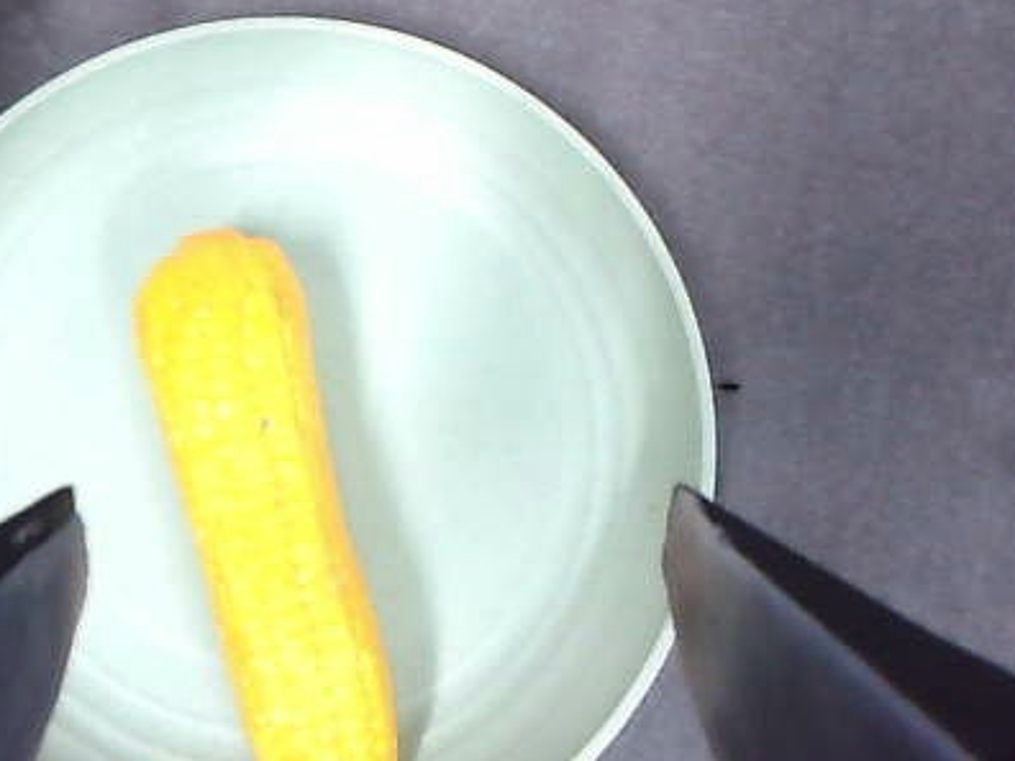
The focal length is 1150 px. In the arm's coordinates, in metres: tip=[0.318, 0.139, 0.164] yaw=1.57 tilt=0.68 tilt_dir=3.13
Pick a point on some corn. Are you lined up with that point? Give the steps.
Corn: at (267, 531)
Going straight down, the gripper lands at: (361, 586)
Error right in the picture ≈ -0.020 m
Error up in the picture ≈ 0.011 m
Picture right, in the arm's axes = (cos(yaw), sin(yaw)) = (cos(1.57), sin(1.57)) = (0.001, 1.000)
Picture up, in the arm's axes = (-sin(yaw), cos(yaw)) = (-1.000, 0.001)
Move = error right × picture right + error up × picture up = -0.020 × (0.001, 1.000) + 0.011 × (-1.000, 0.001) = (-0.011, -0.020) m
New position = tip + move = (0.318, 0.139) + (-0.011, -0.020) = (0.307, 0.119) m
Length of the move = √((-0.011)² + (-0.020)²) = 0.023 m
Lined up (within 0.02 m)? 0.023 ≥ 0.02, so no
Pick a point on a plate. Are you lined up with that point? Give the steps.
Plate: at (536, 326)
Going straight down, the gripper lands at: (361, 586)
Error right in the picture ≈ 0.043 m
Error up in the picture ≈ 0.065 m
Picture right, in the arm's axes = (cos(yaw), sin(yaw)) = (cos(1.57), sin(1.57)) = (0.001, 1.000)
Picture up, in the arm's axes = (-sin(yaw), cos(yaw)) = (-1.000, 0.001)
Move = error right × picture right + error up × picture up = 0.043 × (0.001, 1.000) + 0.065 × (-1.000, 0.001) = (-0.065, 0.043) m
New position = tip + move = (0.318, 0.139) + (-0.065, 0.043) = (0.253, 0.182) m
Length of the move = √((-0.065)² + 0.043²) = 0.078 m
Lined up (within 0.02 m)? 0.078 ≥ 0.02, so no
